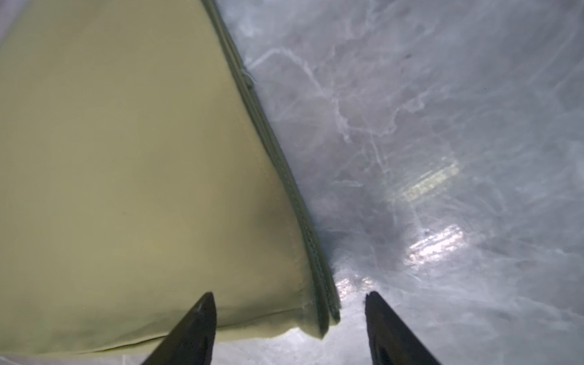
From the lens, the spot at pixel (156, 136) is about 13.3 cm away.
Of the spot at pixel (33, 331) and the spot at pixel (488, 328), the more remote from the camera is the spot at pixel (33, 331).
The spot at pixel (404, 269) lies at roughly 11.7 cm from the camera.
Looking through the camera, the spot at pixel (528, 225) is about 10.0 cm away.
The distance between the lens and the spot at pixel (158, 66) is 12.8 cm.
